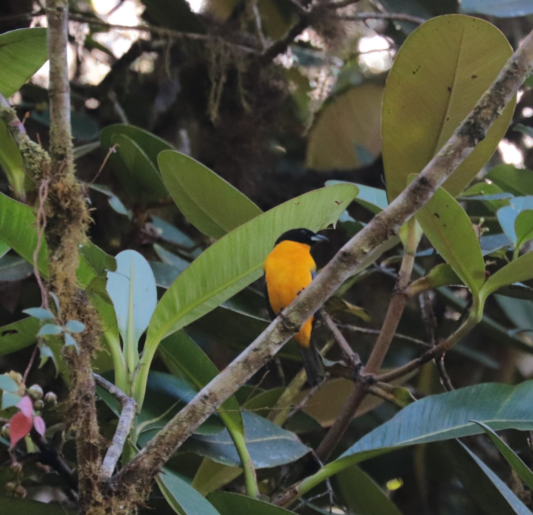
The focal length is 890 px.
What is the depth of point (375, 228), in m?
0.70
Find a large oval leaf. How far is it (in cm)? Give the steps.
Position in the image: (440, 96)
Edges: (392, 198), (471, 17)
Span in the image = sqrt((471 - 392)^2 + (198 - 17)^2) = 197 px
True span ≈ 19.6 cm
Depth = focal length * true span / span in the image = 890 * 19.6 / 197 = 88.5 cm
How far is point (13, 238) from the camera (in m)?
0.80
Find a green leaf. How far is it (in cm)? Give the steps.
Position in the image: (237, 264)
Edges: (136, 378), (349, 184)
Span in the image = sqrt((349 - 136)^2 + (378 - 184)^2) = 288 px
True span ≈ 26.6 cm
Depth = focal length * true span / span in the image = 890 * 26.6 / 288 = 82.2 cm
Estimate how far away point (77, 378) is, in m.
0.69
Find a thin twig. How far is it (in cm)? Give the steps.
Position in the image: (376, 351)
Edges: (325, 459), (412, 223)
Span in the image = sqrt((412 - 325)^2 + (459 - 223)^2) = 252 px
True span ≈ 25.0 cm
Depth = focal length * true span / span in the image = 890 * 25.0 / 252 = 88.3 cm
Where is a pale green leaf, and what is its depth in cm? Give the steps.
Position in the image: (453, 238)
Edges: (431, 197), (479, 287)
Span in the image = sqrt((479 - 431)^2 + (287 - 197)^2) = 102 px
True span ≈ 9.3 cm
Depth = focal length * true span / span in the image = 890 * 9.3 / 102 = 81.1 cm
